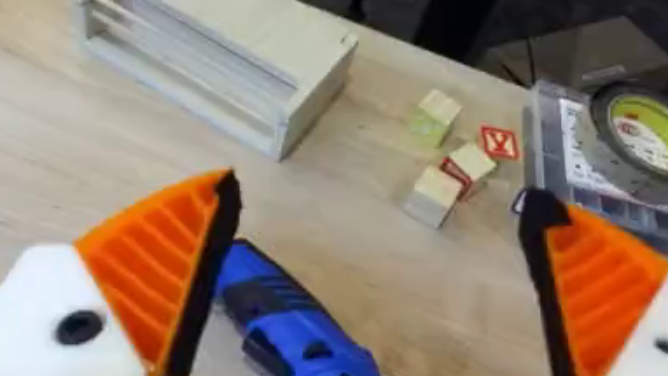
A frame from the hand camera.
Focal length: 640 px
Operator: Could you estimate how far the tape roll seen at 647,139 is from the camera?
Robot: Around 543 mm.
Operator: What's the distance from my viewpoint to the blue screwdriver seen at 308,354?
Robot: Around 364 mm.
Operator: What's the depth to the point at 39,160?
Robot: Around 436 mm.
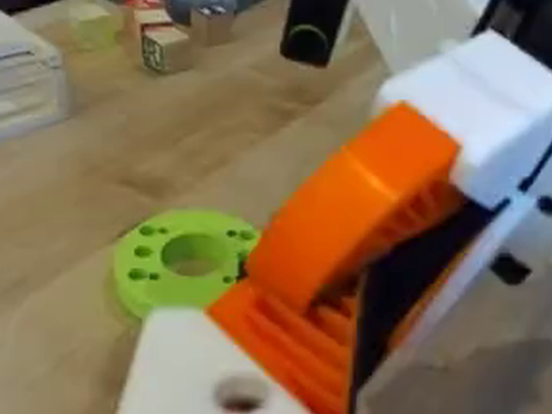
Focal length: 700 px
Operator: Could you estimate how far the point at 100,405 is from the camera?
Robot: Around 337 mm.
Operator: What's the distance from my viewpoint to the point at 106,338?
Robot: Around 372 mm.
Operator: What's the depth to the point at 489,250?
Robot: Around 208 mm.
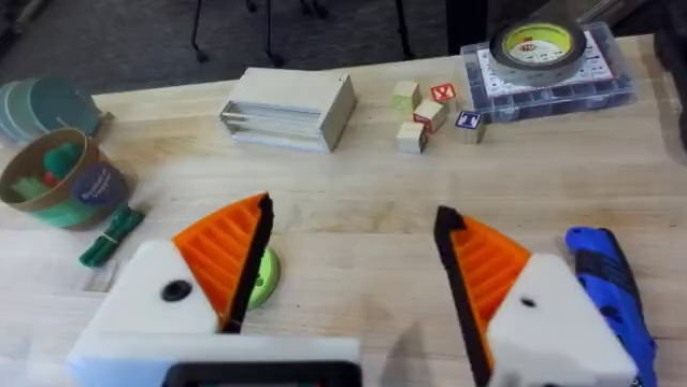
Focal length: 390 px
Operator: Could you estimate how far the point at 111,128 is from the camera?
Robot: Around 741 mm.
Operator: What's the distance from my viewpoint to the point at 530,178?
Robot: Around 467 mm.
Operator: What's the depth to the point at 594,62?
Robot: Around 494 mm.
